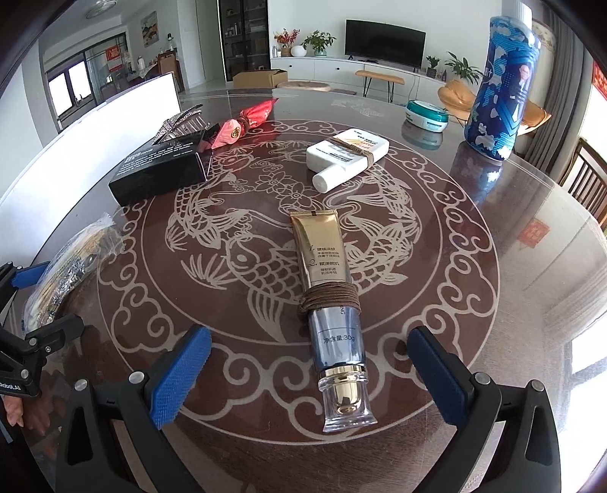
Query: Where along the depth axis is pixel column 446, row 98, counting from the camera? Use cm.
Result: 116.2
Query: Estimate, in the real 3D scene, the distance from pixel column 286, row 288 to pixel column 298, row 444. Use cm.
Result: 8.5
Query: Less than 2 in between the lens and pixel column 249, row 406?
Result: nope
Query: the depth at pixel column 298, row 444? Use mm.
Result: 83
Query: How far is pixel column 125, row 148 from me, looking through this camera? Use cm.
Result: 25.1
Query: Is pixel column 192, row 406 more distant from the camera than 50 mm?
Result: yep
